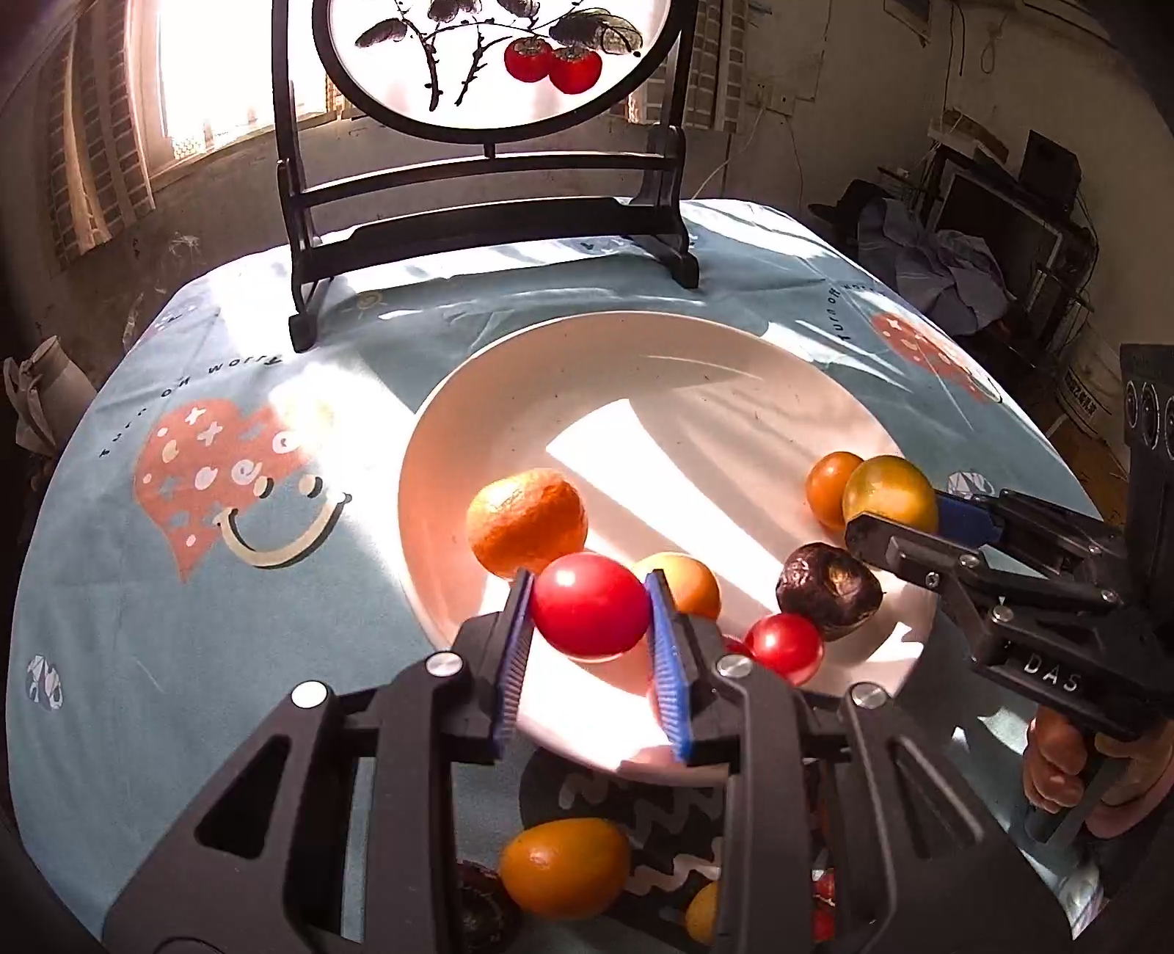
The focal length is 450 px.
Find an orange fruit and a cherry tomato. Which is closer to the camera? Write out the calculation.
Orange fruit: pixel (527, 518), depth ≈ 15.2 cm
Cherry tomato: pixel (588, 604), depth ≈ 10.2 cm
Comparison: 10.2 < 15.2
Answer: cherry tomato
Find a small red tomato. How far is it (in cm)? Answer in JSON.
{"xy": [784, 641], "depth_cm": 14.1}
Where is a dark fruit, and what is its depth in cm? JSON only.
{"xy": [825, 584], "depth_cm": 15.8}
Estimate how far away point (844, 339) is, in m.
0.335
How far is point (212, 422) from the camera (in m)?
0.220
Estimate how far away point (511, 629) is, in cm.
9.1
